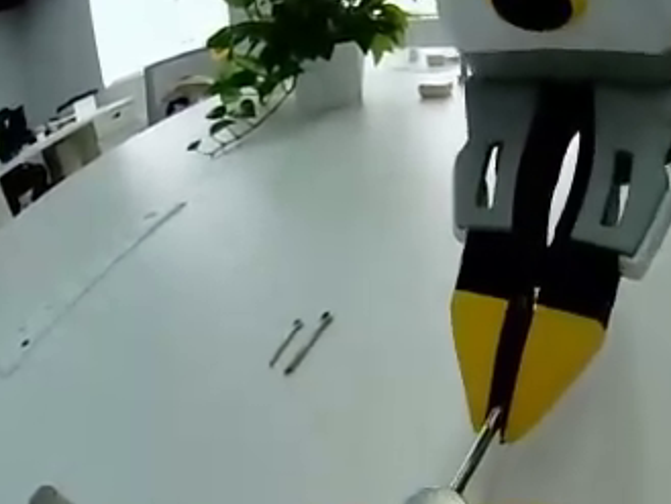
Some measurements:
Q1. How far away does point column 133, row 388 sit from the point where this was shot, in m?
A1. 0.256

Q2. Distance of point column 655, row 331 from the lens, in m?
A2. 0.210

Q3. What's the as-the-crow-flies distance from point column 145, row 182 to point column 392, row 258, in m?
A3. 0.493

